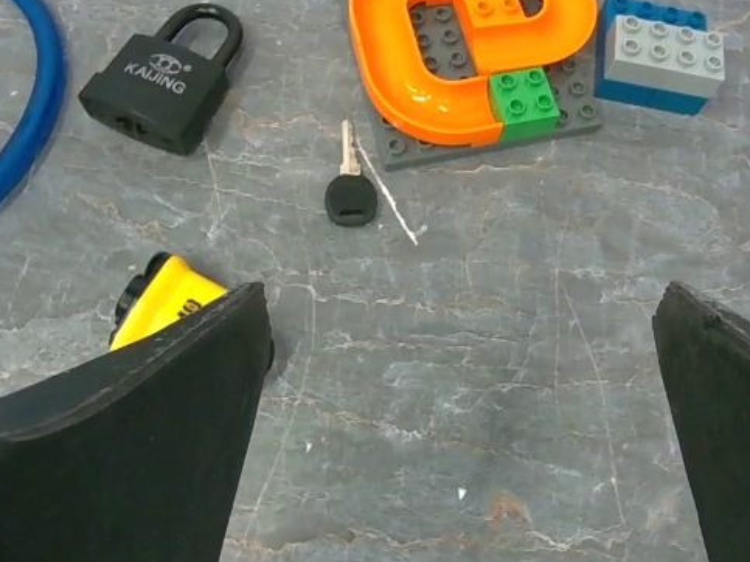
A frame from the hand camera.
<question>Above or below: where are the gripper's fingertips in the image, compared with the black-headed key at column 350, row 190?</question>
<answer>The gripper's fingertips appear below the black-headed key at column 350, row 190 in the image.</answer>
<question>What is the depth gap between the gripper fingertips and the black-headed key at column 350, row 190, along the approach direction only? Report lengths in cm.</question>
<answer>Still 15.1 cm.</answer>
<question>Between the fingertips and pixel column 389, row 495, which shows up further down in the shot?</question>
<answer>In the shot, pixel column 389, row 495 appears further down.</answer>
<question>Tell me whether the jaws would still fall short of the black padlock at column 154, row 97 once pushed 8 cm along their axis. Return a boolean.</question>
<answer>True</answer>
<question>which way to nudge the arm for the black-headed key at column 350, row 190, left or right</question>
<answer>Left, I think.</answer>
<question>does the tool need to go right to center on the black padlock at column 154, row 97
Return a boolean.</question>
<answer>False</answer>
